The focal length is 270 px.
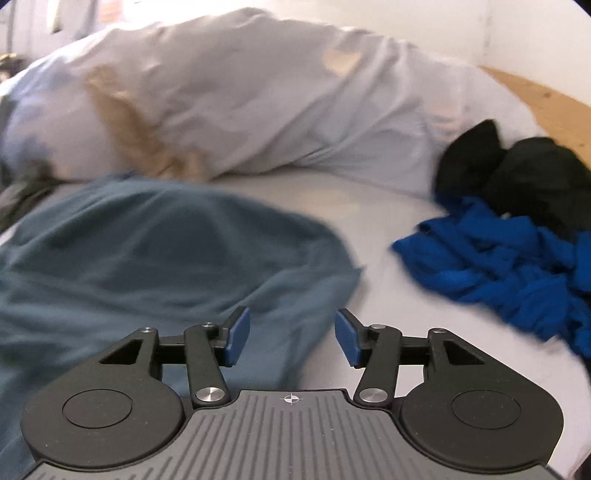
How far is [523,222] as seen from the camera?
333 millimetres

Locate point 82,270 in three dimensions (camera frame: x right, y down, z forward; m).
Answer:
(-0.192, 0.022, 0.202)

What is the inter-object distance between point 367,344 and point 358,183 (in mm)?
424

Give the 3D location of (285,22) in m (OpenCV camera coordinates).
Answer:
(-0.011, -0.399, 0.374)

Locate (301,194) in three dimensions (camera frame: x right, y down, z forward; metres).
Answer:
(0.016, -0.080, 0.419)

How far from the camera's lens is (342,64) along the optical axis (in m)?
0.409

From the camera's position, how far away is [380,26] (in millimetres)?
752

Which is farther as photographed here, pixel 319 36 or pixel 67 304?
pixel 319 36

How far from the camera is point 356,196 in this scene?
43.9 cm

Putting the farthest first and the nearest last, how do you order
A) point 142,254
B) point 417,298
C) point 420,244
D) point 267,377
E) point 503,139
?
1. point 503,139
2. point 420,244
3. point 417,298
4. point 142,254
5. point 267,377

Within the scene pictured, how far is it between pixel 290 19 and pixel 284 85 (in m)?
0.151

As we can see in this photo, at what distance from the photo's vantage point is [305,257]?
0.950 feet

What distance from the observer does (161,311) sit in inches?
8.20

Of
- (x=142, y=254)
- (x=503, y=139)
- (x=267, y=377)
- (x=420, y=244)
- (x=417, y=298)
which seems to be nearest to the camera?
(x=267, y=377)

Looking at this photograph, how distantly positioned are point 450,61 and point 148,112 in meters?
0.619

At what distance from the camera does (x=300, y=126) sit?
0.421 meters

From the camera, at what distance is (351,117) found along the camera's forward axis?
16.87 inches

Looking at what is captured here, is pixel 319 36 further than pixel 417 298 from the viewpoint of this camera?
Yes

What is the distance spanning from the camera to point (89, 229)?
21.0 centimetres

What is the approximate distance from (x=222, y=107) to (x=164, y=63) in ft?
0.414

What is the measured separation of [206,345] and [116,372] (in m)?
0.029

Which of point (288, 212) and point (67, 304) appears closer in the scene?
point (67, 304)

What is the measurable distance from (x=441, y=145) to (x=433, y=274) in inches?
10.99
